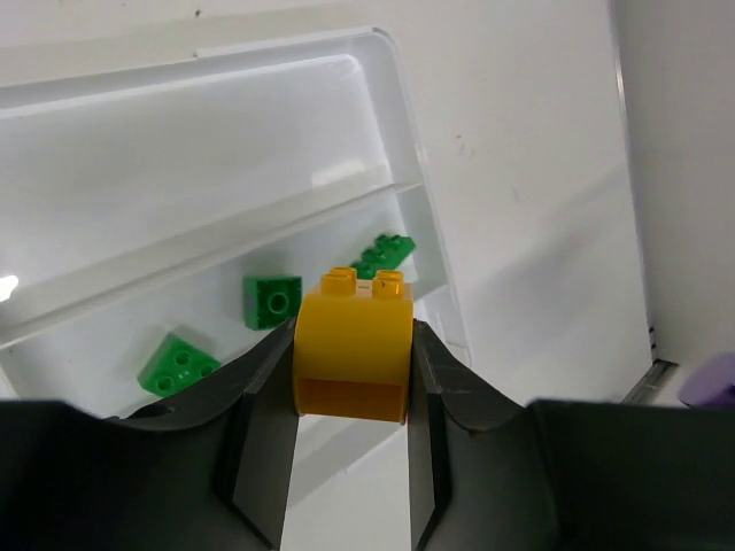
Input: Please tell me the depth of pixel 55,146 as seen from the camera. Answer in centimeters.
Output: 22.4 centimeters.
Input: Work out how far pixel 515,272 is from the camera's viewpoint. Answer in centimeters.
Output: 45.3 centimeters.
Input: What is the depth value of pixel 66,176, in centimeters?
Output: 22.7 centimeters.
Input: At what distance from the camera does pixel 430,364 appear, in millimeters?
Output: 102 millimeters.
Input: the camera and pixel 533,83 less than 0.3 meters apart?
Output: No.
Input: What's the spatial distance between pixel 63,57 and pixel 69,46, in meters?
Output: 0.007 meters.
